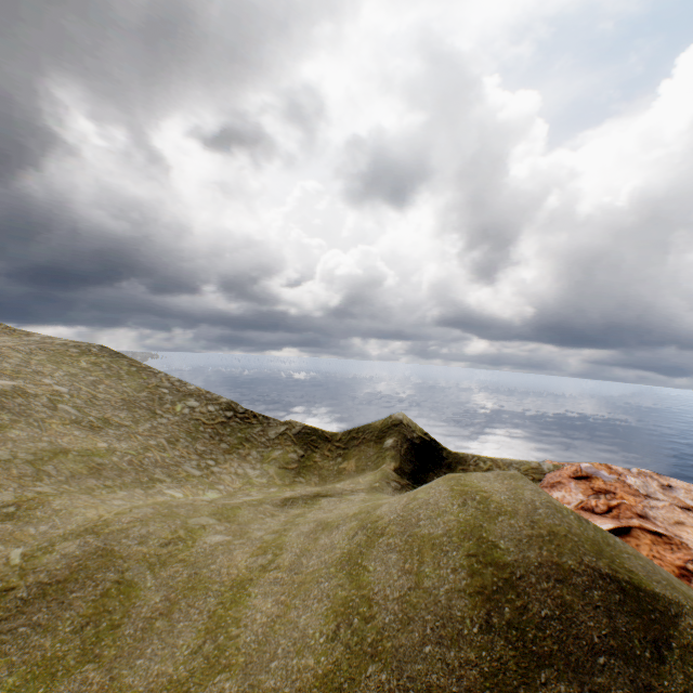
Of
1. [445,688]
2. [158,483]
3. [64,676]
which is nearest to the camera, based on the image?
[445,688]

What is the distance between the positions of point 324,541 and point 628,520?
1718 centimetres

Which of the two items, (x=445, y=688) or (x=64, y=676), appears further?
(x=64, y=676)

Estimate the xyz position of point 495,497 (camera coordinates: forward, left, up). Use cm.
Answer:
(979, -421, -427)

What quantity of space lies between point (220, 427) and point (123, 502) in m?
15.7

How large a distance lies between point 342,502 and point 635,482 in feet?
70.8

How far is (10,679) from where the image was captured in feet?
23.2

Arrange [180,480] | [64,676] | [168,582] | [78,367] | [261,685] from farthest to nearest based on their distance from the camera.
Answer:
[78,367] → [180,480] → [168,582] → [64,676] → [261,685]

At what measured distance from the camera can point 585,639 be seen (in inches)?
253

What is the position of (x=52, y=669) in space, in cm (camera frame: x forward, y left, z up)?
(734, 622, -684)

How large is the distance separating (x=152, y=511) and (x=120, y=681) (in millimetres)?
6474

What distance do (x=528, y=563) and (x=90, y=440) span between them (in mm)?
22197

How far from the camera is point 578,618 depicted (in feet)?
22.0

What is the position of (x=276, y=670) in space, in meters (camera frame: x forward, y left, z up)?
(6.91, 1.39, -6.46)

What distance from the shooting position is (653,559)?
15.4 metres

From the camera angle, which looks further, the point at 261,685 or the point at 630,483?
the point at 630,483

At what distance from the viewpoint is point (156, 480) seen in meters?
19.5

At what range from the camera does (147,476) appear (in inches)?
761

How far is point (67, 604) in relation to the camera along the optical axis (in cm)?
862

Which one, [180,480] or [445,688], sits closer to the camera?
[445,688]

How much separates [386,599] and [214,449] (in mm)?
22924

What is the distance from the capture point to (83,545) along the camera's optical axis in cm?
1038

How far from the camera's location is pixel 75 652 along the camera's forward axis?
770 cm
